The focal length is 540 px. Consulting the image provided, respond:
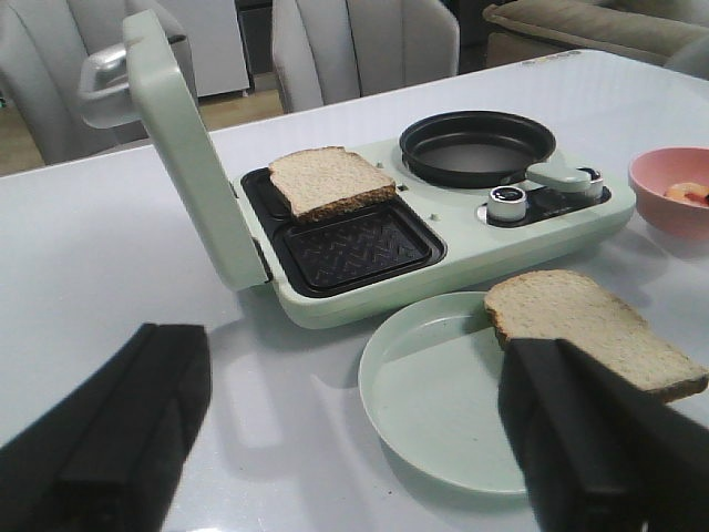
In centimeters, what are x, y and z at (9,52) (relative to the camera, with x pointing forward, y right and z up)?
(133.9, -84.7, 46.2)

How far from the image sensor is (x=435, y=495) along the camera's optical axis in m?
0.340

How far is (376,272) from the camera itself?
0.436 metres

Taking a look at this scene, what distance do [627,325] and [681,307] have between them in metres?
0.107

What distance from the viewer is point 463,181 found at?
21.10 inches

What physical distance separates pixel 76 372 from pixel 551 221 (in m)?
0.425

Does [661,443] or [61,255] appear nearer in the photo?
[661,443]

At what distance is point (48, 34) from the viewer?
143.8 centimetres

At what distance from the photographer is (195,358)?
93mm

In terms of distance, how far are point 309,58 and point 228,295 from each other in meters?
0.946

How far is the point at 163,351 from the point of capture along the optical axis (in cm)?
9.2

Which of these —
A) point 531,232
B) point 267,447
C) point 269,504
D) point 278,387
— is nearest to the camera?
point 269,504

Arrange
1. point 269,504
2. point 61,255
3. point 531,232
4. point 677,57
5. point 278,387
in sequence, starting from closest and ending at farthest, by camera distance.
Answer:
point 269,504 < point 278,387 < point 531,232 < point 61,255 < point 677,57

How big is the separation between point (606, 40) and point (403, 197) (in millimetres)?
1299

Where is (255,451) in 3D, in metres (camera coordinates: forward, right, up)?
(0.377, -0.069, -0.145)

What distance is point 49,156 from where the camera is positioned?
1468 millimetres

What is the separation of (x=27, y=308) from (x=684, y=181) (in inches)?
27.02

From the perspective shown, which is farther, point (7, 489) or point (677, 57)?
point (677, 57)

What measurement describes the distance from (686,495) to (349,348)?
390mm

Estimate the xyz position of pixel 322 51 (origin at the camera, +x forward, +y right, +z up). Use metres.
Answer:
(1.349, -0.081, 0.469)

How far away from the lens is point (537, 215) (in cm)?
49.0

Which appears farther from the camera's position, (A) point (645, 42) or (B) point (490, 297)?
(A) point (645, 42)

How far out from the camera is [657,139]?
0.740 meters
